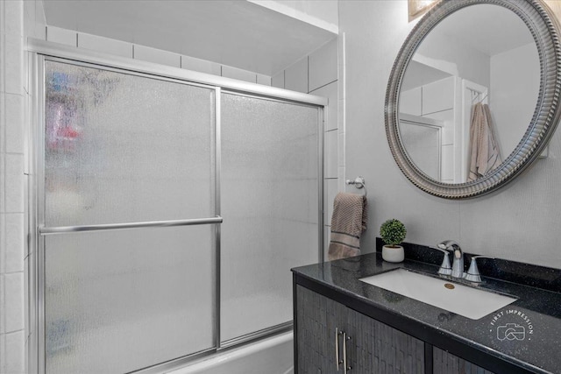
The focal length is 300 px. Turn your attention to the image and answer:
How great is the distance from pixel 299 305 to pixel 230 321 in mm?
551

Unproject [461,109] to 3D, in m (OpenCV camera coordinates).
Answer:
(0.70, -0.30, 1.18)

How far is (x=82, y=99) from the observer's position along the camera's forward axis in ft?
3.96

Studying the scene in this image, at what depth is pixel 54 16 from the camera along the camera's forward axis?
5.00ft

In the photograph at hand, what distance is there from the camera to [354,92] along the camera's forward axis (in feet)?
5.49

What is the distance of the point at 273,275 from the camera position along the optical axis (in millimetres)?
1715

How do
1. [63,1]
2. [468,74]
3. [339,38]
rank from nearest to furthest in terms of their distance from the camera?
[468,74]
[63,1]
[339,38]

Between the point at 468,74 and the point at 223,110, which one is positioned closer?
the point at 468,74

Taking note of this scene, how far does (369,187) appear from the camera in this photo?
158 centimetres

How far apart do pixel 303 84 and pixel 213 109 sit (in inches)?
30.5

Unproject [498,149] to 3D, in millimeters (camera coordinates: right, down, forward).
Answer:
(756, -131, 1056)

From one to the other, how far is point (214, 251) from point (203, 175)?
1.26 ft

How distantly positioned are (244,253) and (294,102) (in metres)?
0.91

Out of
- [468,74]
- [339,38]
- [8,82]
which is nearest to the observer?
[8,82]

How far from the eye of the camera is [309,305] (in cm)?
112

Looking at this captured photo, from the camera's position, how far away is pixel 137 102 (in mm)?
1321

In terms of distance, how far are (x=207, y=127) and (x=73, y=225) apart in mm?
701

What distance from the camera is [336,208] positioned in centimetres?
160

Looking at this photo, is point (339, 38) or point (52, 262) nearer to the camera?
point (52, 262)

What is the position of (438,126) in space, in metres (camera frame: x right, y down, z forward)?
(0.65, -0.25, 1.26)

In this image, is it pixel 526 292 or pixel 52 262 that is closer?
pixel 526 292

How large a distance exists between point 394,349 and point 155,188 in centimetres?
111

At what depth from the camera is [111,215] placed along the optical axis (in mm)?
1273
